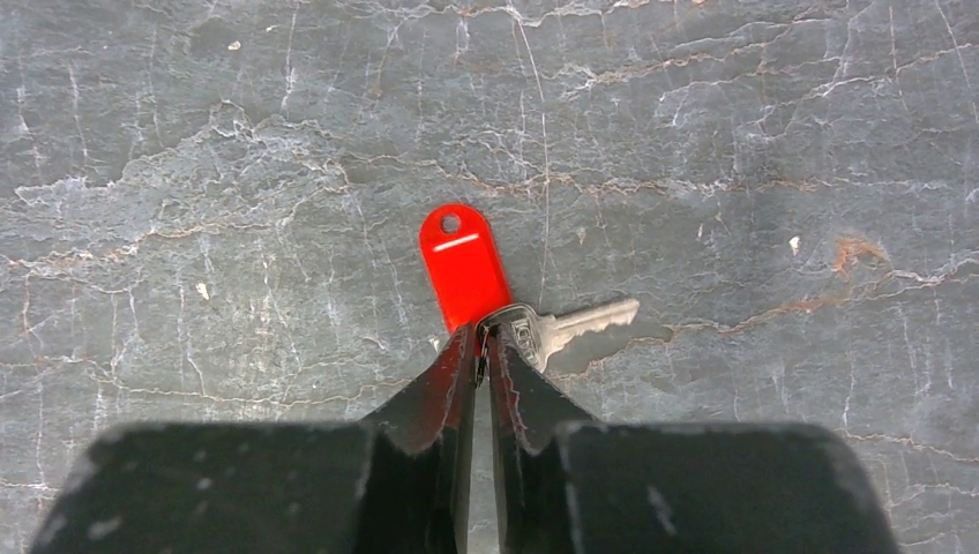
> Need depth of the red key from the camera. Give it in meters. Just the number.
0.155
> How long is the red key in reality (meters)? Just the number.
0.037
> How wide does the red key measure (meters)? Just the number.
0.022
